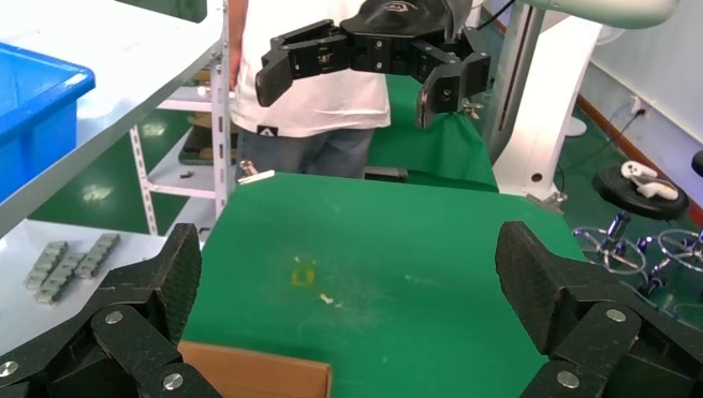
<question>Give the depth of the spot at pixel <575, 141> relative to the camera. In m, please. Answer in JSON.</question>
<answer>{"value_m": 3.313}</answer>
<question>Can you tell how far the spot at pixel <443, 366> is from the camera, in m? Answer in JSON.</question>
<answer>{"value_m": 0.561}</answer>
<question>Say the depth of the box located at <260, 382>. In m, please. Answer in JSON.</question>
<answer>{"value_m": 0.496}</answer>
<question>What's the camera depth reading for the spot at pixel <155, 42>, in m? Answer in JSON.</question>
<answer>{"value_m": 0.600}</answer>
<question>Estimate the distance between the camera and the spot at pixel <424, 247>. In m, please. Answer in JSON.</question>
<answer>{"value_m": 0.750}</answer>
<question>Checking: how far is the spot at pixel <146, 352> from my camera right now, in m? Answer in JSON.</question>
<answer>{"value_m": 0.090}</answer>
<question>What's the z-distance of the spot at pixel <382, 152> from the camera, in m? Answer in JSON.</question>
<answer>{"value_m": 1.423}</answer>
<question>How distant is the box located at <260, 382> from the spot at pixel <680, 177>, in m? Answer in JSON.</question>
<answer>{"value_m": 2.957}</answer>
